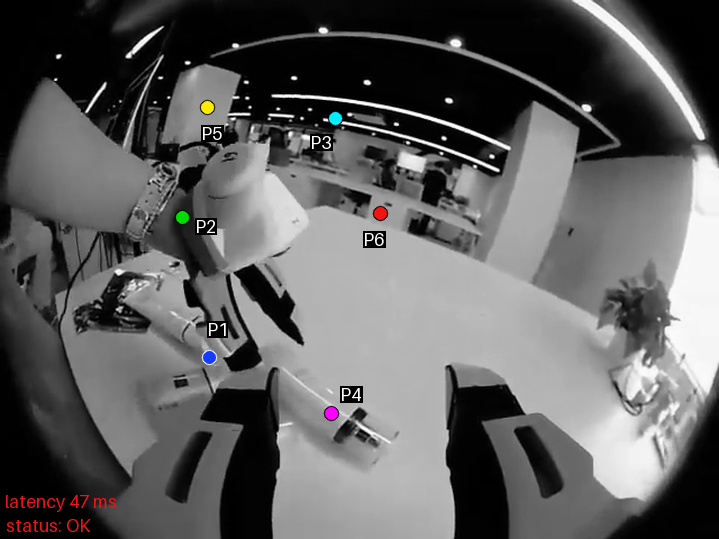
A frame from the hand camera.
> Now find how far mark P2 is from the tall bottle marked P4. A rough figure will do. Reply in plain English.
Taking depth into account, the tall bottle marked P4 and mark P2 are 23cm apart.
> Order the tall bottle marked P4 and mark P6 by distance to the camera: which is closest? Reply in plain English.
Depth-wise, of the tall bottle marked P4 and mark P6, the nearer is the tall bottle marked P4.
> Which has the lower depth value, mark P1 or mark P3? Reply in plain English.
In this photo, of mark P1 and mark P3, the one closer to the camera is mark P1.
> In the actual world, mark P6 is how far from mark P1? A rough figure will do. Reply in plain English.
The straight-line distance between mark P6 and mark P1 is 227cm.
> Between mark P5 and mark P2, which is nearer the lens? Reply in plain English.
Looking at mark P2 and mark P5, the camera sits closer to mark P2.
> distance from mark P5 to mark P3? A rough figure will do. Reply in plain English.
distance from mark P5 to mark P3 is roughly 285cm
